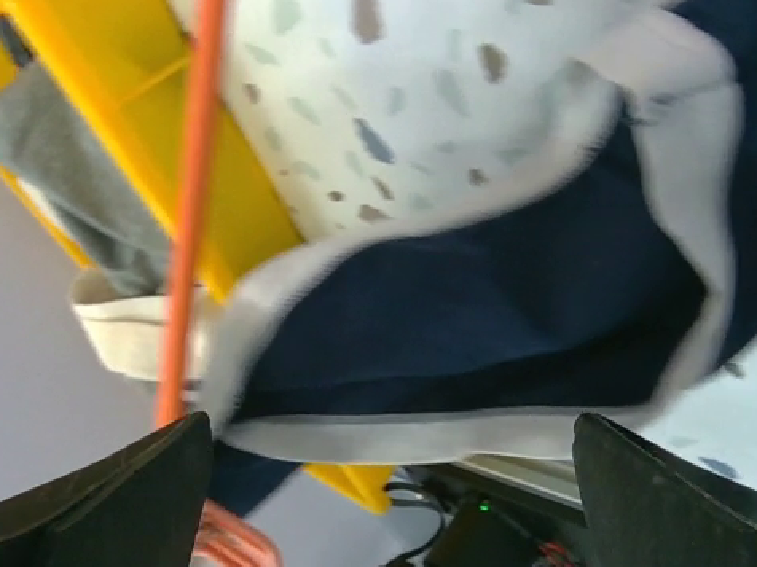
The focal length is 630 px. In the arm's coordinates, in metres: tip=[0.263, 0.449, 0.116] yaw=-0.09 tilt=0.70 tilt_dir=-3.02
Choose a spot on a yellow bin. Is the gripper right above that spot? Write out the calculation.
Yellow bin: at (96, 21)
Where the gripper would land: (439, 377)
Gap right in the picture ≈ -0.204 m
Gap up in the picture ≈ -0.002 m
Picture right, in the arm's axes = (cos(yaw), sin(yaw)) = (cos(-0.09), sin(-0.09)) = (0.996, -0.090)
Picture up, in the arm's axes = (-sin(yaw), cos(yaw)) = (0.090, 0.996)
Move = gap right × picture right + gap up × picture up = -0.204 × (0.996, -0.090) + (-0.002) × (0.090, 0.996) = (-0.203, 0.016) m
New position = tip + move = (0.263, 0.449) + (-0.203, 0.016) = (0.060, 0.465) m
Distance to move = √((-0.203)² + 0.016²) = 0.204 m
Lined up (within 0.02 m)? 0.204 ≥ 0.02, so no
